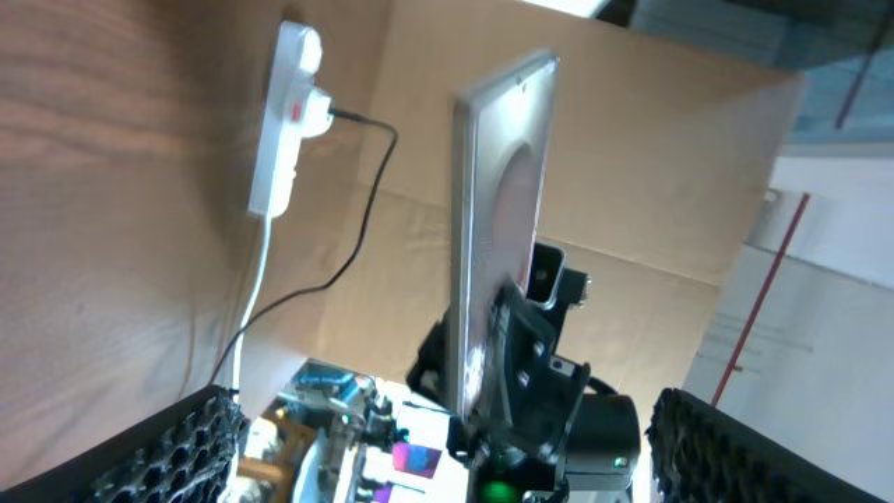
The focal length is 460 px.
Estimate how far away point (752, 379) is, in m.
2.75
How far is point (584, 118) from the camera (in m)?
0.85
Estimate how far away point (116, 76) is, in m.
0.28
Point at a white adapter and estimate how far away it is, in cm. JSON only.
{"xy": [296, 106], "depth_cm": 46.3}
